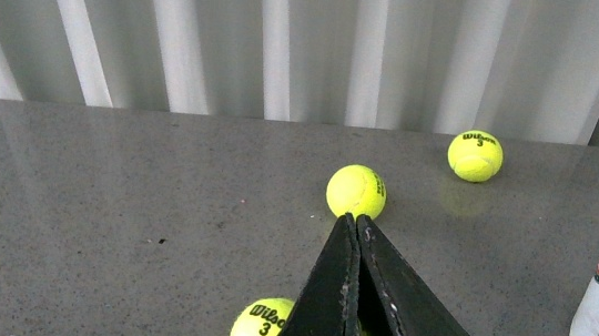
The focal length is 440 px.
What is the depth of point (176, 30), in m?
0.642
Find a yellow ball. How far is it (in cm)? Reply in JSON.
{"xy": [476, 155], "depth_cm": 56.2}
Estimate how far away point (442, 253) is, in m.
0.478
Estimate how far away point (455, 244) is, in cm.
49.1
